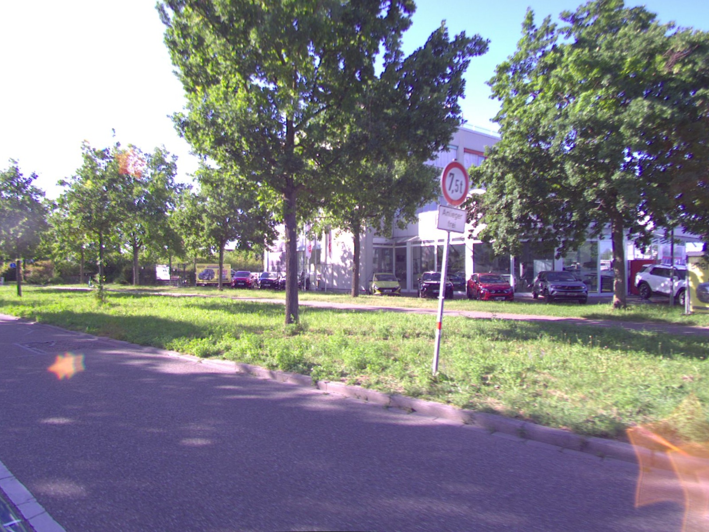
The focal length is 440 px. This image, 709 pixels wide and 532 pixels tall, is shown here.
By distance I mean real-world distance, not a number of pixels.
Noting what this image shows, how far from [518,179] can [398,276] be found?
19022 millimetres

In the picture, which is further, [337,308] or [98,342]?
[337,308]

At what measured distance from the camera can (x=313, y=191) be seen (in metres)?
11.2

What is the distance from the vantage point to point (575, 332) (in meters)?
11.1

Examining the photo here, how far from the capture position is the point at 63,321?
13.1 meters

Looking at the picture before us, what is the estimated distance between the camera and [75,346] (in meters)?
9.38

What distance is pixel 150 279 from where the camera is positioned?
4603cm

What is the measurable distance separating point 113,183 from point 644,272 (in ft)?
82.8

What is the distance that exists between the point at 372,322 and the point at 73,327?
8.59m

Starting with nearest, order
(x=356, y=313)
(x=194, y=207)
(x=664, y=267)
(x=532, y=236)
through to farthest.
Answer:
(x=356, y=313) < (x=532, y=236) < (x=664, y=267) < (x=194, y=207)

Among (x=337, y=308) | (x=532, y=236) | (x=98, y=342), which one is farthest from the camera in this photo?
(x=532, y=236)

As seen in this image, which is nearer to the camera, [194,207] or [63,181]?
[63,181]

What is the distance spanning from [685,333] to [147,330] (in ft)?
42.3

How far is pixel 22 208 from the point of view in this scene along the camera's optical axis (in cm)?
2391

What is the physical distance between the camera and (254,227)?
29160 mm

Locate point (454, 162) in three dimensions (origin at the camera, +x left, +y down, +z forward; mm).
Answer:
(-1314, -1325, 5922)

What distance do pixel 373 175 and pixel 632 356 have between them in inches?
274

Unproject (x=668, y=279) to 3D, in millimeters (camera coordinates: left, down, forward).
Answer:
(-14545, 604, 21547)

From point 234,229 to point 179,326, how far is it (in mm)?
17342

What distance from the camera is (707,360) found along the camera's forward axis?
25.5 feet

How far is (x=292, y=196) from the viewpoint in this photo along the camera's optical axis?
10656 millimetres

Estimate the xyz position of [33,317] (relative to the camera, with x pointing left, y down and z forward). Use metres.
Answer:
(11.31, 1.77, 14.88)

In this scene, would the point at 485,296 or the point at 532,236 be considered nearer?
the point at 532,236
